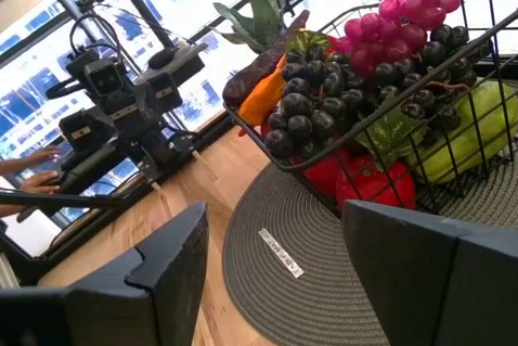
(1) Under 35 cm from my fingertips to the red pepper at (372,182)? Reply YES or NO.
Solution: YES
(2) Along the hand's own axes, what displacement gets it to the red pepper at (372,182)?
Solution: right by 9.0 cm, down by 6.3 cm and forward by 15.9 cm
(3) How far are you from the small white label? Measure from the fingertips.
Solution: 29.6 cm
